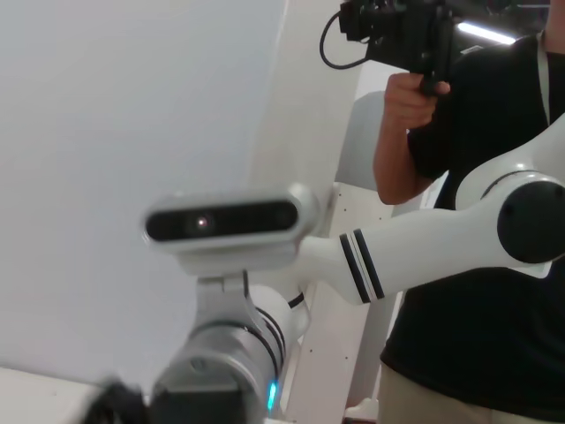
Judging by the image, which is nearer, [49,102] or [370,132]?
[49,102]

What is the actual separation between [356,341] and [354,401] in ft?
0.797

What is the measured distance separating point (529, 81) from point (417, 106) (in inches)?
6.54

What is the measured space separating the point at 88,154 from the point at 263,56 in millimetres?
240

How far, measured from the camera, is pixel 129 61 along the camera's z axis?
63.5cm

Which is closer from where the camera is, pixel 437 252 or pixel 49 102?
pixel 437 252

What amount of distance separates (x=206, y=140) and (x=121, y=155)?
103 mm

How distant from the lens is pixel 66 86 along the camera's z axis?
24.94 inches

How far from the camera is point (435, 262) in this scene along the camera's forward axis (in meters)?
0.457

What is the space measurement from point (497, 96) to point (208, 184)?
39.6cm

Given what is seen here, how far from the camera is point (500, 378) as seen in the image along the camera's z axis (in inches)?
28.02

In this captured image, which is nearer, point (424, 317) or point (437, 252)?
point (437, 252)

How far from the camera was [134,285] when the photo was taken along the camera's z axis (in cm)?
66.9

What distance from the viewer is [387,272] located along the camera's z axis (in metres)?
0.469

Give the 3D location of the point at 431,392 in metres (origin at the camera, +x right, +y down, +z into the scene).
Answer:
(0.219, 0.253, 0.768)

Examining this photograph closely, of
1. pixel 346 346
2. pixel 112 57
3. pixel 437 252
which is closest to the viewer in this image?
pixel 437 252

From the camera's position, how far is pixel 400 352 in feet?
2.664

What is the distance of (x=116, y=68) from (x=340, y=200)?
2.544 ft

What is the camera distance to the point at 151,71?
0.639 m

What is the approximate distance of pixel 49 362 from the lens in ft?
2.206

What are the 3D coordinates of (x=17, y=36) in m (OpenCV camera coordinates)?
(-0.296, -0.203, 0.620)

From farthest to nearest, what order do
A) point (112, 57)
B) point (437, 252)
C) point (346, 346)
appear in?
point (346, 346), point (112, 57), point (437, 252)

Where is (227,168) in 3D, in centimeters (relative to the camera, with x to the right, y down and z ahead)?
(-6.1, -5.7, 66.1)
